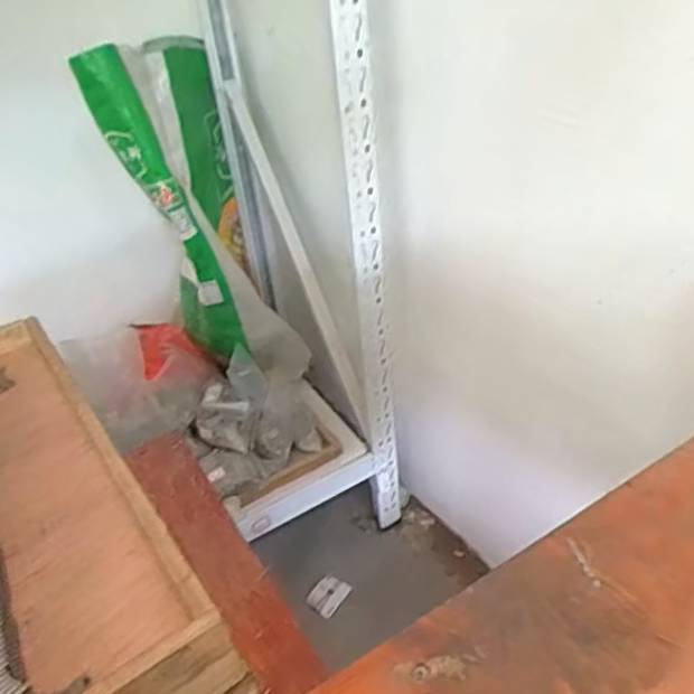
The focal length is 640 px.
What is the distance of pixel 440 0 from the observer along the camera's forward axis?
759mm

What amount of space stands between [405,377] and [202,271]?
392 millimetres

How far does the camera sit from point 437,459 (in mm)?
1202

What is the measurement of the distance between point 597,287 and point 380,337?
1.303 feet

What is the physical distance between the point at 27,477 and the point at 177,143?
83.2cm

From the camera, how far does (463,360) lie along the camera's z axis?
41.49 inches

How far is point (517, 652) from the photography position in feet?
1.105

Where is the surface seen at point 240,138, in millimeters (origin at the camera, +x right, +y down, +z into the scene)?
(-205, -401, 1236)

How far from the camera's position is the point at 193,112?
1178 mm

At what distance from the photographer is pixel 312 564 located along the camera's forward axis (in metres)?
1.306

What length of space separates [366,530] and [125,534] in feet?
3.245

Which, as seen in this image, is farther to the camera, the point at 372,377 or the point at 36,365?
the point at 372,377

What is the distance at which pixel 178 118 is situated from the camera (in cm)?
114.8

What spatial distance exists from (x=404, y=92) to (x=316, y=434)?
0.617 metres

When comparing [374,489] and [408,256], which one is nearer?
[408,256]

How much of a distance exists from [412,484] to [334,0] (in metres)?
0.864

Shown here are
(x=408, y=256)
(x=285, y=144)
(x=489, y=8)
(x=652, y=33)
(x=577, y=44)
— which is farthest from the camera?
(x=285, y=144)

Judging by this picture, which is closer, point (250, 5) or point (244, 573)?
point (244, 573)

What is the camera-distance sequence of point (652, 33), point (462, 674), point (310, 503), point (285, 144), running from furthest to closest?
point (285, 144) → point (310, 503) → point (652, 33) → point (462, 674)

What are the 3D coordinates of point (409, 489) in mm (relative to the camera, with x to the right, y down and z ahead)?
(123, 283, 1278)

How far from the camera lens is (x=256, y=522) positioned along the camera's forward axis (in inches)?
43.44

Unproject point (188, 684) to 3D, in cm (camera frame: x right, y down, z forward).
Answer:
(-8.3, 17.6, 33.6)

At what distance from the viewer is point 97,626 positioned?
0.356m
